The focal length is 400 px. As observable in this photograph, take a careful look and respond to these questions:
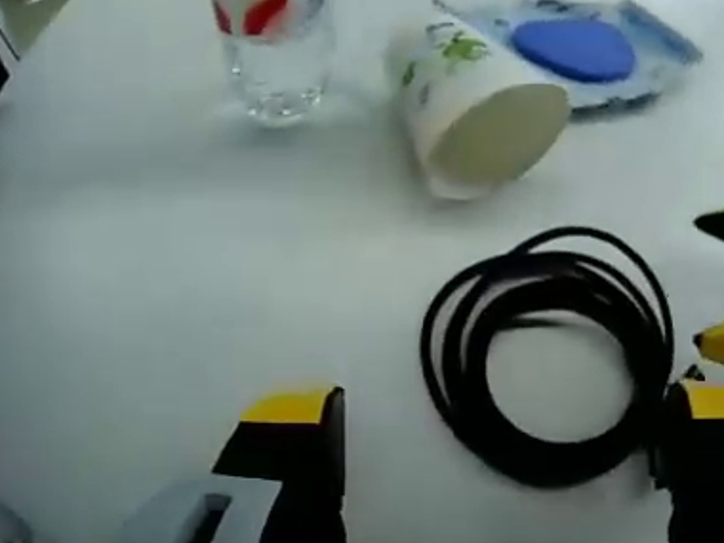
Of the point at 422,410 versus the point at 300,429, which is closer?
the point at 300,429

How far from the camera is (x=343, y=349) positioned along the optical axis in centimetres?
16.8

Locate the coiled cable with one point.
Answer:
(549,349)

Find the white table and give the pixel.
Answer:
(130, 282)

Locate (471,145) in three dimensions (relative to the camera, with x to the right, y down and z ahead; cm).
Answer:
(4.6, -5.4, 16.4)

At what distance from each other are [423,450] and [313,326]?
67 mm

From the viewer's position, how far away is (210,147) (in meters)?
0.210

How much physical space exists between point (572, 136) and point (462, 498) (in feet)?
0.672

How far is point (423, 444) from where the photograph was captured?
15.1cm

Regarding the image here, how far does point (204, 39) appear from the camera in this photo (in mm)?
251

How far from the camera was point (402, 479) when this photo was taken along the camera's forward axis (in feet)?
0.480

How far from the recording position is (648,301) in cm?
16.5

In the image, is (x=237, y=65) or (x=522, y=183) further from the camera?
(x=522, y=183)

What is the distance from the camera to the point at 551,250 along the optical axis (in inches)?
7.04

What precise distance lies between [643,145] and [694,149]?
52 mm

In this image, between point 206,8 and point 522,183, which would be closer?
point 522,183

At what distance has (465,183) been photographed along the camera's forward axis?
0.185m

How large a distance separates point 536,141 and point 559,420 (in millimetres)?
129

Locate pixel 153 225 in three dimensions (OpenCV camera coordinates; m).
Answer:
(-0.113, -0.019, 0.194)
